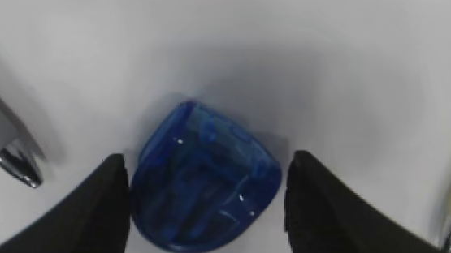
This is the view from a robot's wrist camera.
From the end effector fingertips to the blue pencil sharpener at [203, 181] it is 1.1 cm.
